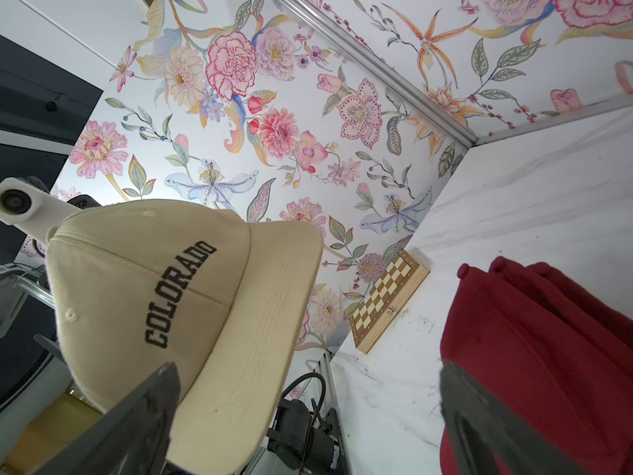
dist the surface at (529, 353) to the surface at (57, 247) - 375 millimetres
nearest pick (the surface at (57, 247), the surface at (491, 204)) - The surface at (57, 247)
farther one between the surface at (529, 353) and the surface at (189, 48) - The surface at (189, 48)
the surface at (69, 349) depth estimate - 166 millimetres
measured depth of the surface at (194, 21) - 706 millimetres
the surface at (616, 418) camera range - 211 millimetres
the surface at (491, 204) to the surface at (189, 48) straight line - 844 millimetres
